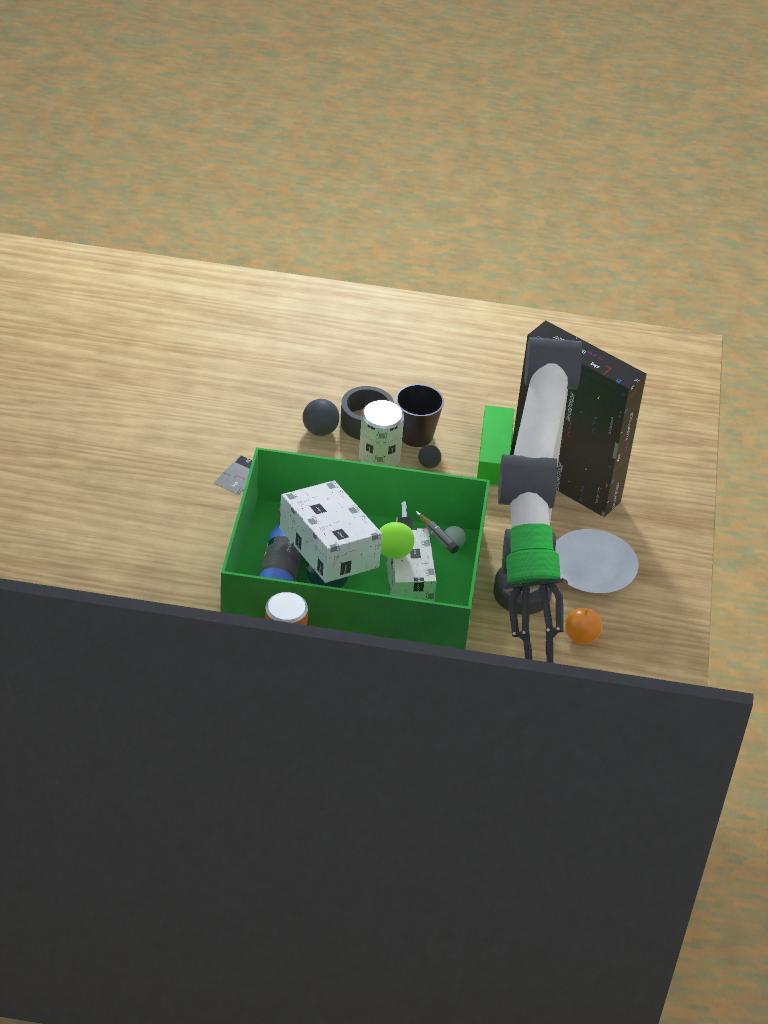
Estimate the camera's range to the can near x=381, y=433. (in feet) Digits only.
11.2

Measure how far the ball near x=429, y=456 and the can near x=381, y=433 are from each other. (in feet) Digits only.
0.4

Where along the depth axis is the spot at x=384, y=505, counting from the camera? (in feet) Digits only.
11.1

